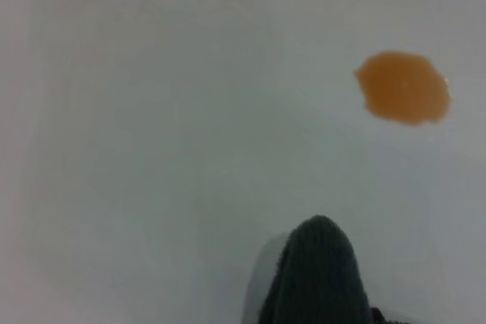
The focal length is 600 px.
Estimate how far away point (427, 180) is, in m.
0.245
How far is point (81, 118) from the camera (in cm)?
23.1
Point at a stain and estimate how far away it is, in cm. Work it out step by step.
Location: (403, 87)
Edges: (358, 80), (450, 96)
Apparent span = √((450 - 358)² + (96 - 80)²) = 93 px
Actual span ≈ 4.1 cm
Depth = focal length × actual span / apparent span = 600 × 4.1 / 93 = 26.5 cm
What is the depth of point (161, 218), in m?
0.220
